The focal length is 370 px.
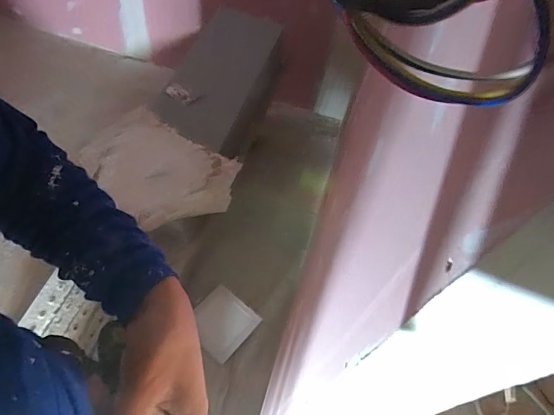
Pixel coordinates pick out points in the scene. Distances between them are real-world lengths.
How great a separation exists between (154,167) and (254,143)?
54.3cm

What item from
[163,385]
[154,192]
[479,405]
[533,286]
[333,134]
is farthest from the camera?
[333,134]

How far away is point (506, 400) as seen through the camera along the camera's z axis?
4.522 feet

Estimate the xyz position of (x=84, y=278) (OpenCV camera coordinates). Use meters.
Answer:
(-0.170, 0.063, 0.324)

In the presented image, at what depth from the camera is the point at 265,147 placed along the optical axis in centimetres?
170.8

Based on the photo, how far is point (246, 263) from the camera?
143.2cm

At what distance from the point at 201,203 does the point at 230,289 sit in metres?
0.396

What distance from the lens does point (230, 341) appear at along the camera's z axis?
1.344 metres

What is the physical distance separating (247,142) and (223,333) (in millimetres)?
835

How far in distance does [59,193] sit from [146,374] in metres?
0.184

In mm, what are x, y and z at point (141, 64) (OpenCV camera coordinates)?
(-830, -874, 2249)

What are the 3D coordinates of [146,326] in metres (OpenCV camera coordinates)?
(-0.099, 0.090, 0.278)

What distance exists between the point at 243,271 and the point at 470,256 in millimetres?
1271

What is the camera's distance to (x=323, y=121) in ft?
6.977

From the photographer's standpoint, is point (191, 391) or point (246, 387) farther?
point (246, 387)

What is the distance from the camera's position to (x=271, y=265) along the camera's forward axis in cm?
143.1

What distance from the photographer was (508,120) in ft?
0.630

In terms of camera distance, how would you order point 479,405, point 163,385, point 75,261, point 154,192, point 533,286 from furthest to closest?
point 479,405 > point 154,192 > point 75,261 > point 163,385 > point 533,286

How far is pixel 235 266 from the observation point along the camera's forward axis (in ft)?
4.685

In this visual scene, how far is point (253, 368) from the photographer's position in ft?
4.248

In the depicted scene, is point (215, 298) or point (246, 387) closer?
point (246, 387)

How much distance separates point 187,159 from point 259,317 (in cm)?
63.7

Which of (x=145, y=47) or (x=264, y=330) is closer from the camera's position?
(x=264, y=330)
